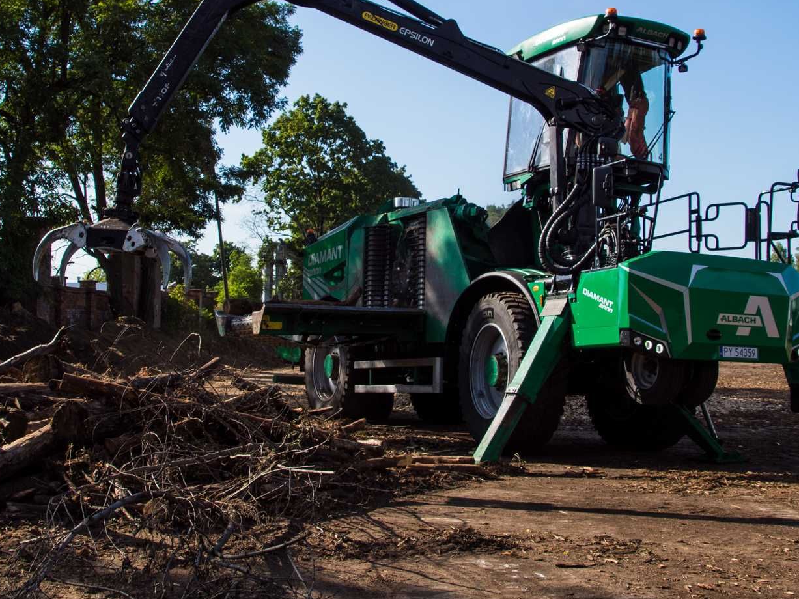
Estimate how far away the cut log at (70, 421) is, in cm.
636.3
